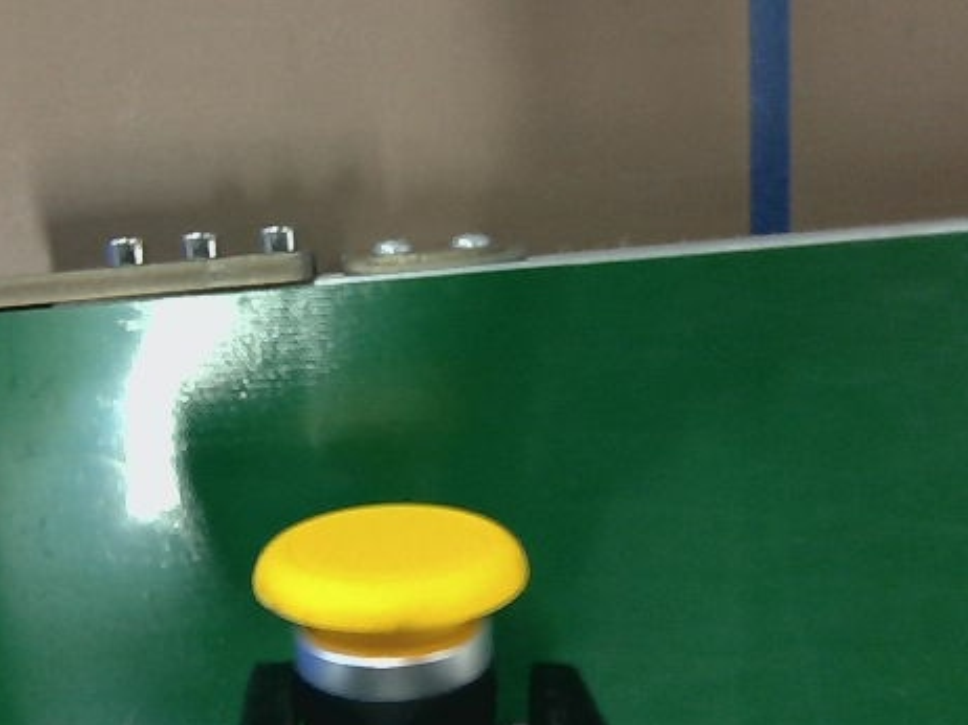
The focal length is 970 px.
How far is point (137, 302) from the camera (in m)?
0.18
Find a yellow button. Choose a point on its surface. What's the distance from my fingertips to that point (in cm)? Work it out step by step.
Where the fingertips would meet: at (428, 719), depth ≈ 16.0 cm
Yellow button: at (405, 575), depth ≈ 13.3 cm
Forward = object depth - fingertip depth = 13.3 - 16.0 = -2.7 cm
Right of the fingertips ≈ -0.5 cm
Down from the fingertips ≈ -2.9 cm
Total distance = √(forward² + right² + down²) = √((-2.7)² + (-0.5)² + (-2.9)²) = 4.0 cm
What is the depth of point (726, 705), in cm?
19.0
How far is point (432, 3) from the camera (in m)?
0.24
